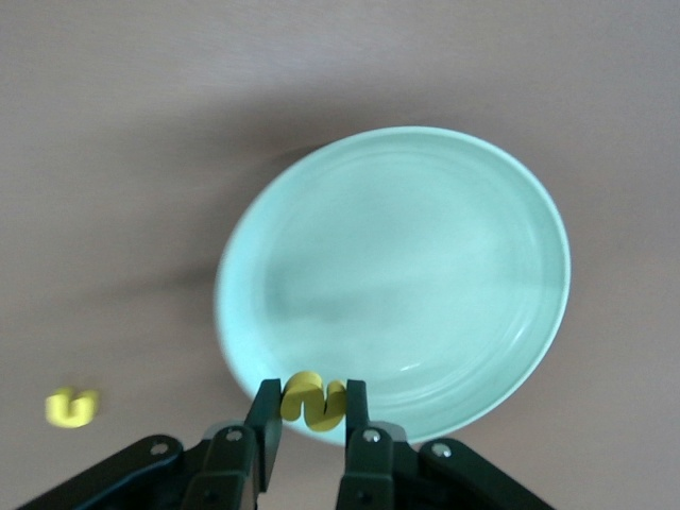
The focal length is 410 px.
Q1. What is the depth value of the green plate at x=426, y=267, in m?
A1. 0.245 meters, roughly.

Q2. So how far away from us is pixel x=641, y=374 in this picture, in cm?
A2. 30.1 centimeters.

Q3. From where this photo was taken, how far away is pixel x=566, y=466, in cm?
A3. 32.9 centimeters.

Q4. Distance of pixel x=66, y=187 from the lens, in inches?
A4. Depth: 8.4 inches.

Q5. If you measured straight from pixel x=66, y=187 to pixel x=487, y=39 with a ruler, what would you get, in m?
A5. Best guess: 0.231 meters.

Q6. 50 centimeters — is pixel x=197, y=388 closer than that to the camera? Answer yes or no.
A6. Yes.

